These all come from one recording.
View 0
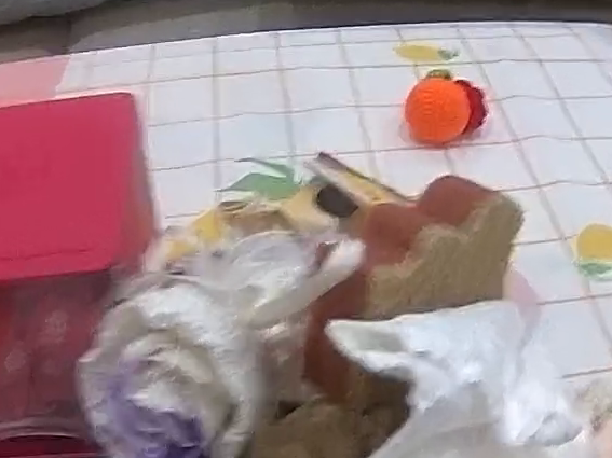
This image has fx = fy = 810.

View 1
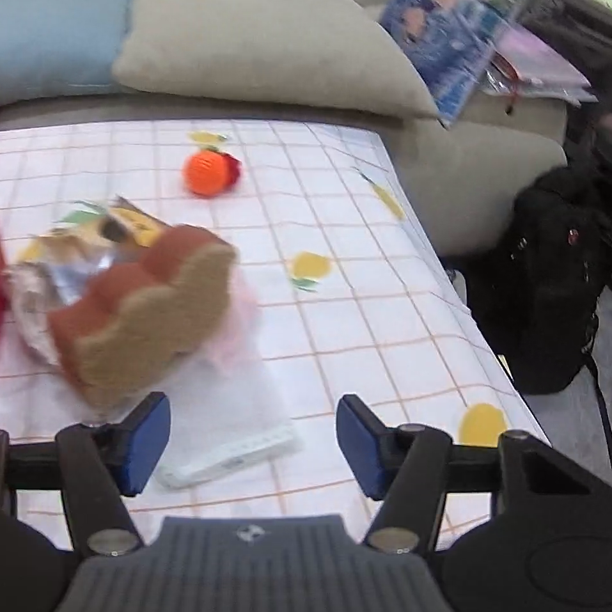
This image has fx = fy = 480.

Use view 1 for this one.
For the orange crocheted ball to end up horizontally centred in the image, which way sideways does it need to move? right
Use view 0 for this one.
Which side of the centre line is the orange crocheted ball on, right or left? right
